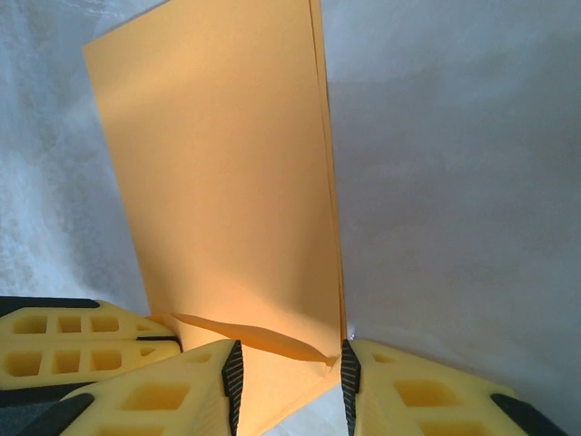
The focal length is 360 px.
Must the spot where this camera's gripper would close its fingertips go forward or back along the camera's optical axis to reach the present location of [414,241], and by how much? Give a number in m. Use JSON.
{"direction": "back", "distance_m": 0.017}

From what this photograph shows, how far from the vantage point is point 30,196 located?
0.224m

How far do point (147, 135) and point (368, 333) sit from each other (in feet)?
0.328

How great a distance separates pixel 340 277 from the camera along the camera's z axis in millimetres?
90

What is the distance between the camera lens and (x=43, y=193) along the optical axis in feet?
0.683

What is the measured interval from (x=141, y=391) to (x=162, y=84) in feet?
0.299

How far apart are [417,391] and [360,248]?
3.2cm

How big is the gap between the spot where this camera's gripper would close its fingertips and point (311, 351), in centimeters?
1.2

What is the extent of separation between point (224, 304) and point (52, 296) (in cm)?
19.1

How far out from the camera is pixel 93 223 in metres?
0.174

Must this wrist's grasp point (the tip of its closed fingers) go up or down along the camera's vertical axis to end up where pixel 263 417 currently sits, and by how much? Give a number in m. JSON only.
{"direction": "down", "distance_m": 0.034}

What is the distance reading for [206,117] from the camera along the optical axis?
0.349 ft

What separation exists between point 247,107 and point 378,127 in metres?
0.038

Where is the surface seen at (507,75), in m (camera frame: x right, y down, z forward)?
(0.036, -0.024, 0.059)

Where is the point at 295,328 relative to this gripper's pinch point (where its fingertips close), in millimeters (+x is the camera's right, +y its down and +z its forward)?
(1, -4, 12)

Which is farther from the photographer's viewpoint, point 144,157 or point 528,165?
point 144,157

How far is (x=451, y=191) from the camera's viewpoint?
6.9 cm

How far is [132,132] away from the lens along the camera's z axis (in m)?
0.133

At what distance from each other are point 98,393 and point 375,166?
70mm

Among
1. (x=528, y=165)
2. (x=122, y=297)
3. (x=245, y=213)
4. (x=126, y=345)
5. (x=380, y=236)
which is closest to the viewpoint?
(x=528, y=165)

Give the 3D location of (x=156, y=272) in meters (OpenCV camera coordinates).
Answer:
(-0.056, 0.021, 0.148)

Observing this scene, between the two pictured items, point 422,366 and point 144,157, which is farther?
point 144,157

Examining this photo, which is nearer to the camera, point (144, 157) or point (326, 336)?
point (326, 336)

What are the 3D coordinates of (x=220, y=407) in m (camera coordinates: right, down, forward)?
(-0.015, 0.040, 0.076)

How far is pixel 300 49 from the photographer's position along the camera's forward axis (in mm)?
82

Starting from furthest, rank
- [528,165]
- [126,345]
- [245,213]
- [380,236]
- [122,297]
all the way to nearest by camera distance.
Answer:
[122,297]
[126,345]
[245,213]
[380,236]
[528,165]

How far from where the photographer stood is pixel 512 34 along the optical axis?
57 mm
